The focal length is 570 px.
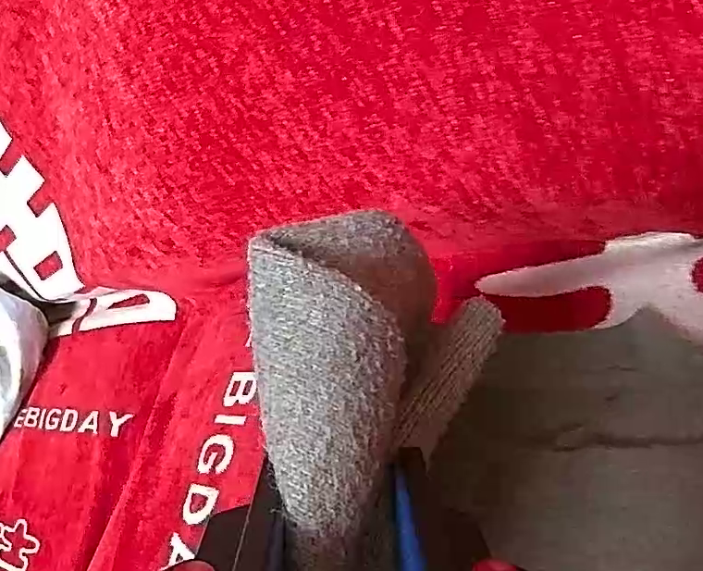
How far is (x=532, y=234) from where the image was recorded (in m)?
0.251

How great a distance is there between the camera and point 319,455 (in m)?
0.099

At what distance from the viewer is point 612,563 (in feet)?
0.552

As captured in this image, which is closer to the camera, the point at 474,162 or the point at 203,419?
the point at 474,162

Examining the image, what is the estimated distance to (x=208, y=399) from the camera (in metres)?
0.400

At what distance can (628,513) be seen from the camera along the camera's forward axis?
0.176 meters

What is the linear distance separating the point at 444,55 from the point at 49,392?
58.5 centimetres

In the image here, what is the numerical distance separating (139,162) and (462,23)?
0.203 m

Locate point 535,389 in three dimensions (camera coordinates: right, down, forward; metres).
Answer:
(0.079, 0.044, 0.234)

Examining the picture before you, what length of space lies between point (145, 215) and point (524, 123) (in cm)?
23.8

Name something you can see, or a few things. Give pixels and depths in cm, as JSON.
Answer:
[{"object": "sock", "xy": [336, 359], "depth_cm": 10.4}]

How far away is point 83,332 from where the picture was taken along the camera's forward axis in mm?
620

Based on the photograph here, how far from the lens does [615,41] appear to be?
150 millimetres

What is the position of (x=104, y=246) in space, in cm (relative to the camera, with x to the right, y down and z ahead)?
(-18.5, -3.1, 40.1)

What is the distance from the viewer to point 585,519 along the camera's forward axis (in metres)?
0.185

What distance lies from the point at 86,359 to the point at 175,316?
0.437 feet

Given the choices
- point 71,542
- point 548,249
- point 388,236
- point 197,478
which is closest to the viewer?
point 388,236

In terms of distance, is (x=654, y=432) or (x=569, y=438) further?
(x=569, y=438)
